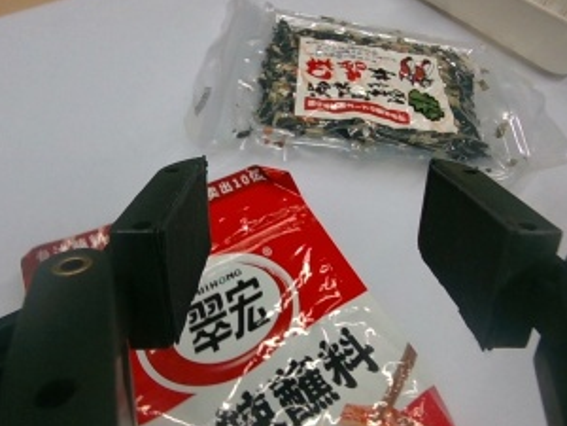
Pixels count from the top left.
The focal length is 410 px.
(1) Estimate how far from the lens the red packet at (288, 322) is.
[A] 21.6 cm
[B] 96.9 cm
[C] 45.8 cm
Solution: A
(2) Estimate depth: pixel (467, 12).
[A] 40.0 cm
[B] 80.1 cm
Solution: A
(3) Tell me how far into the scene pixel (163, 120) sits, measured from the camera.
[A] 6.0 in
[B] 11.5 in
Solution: B
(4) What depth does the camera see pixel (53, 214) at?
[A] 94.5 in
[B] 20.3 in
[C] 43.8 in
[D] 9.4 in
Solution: D
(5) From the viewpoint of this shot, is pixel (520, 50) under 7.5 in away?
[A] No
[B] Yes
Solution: A
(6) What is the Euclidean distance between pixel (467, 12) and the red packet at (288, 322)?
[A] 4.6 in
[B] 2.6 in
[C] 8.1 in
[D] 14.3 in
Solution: D
